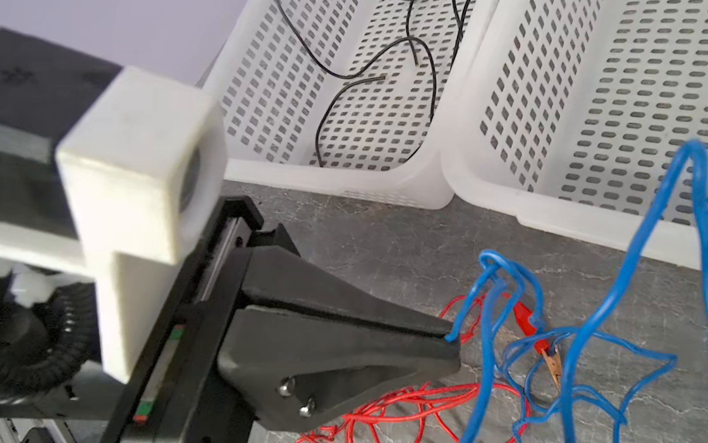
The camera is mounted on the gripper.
Prompt: Does the camera see the surface at (193, 320) from a shorter distance than the surface at (209, 4)?
Response: Yes.

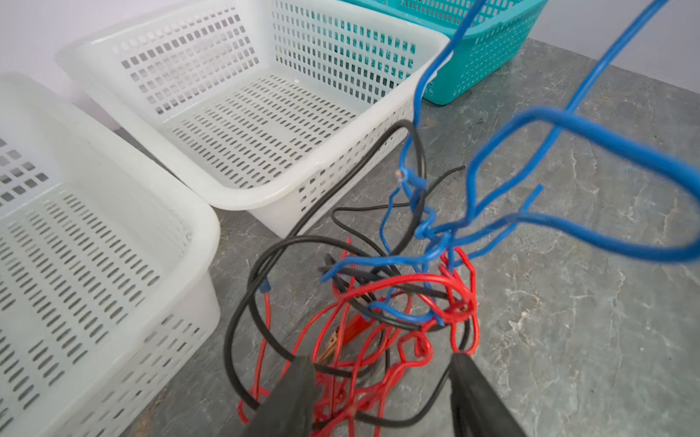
Prompt: Does the camera see the surface at (358, 225) from a shorter distance than the surface at (206, 177)?
Response: No.

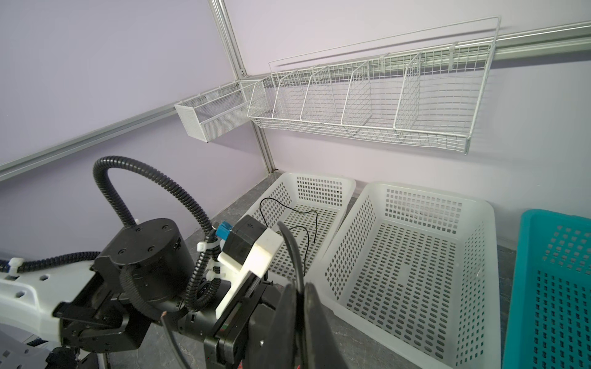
Prompt: Does the camera see the surface at (187, 331) from a shorter distance than the surface at (304, 85)?
Response: Yes.

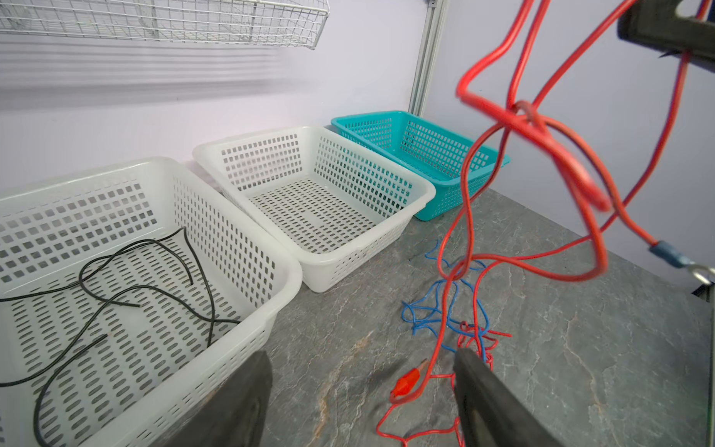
Prompt: Does the camera see the surface at (132, 132) from a shorter distance than the surface at (339, 9)?
Response: Yes.

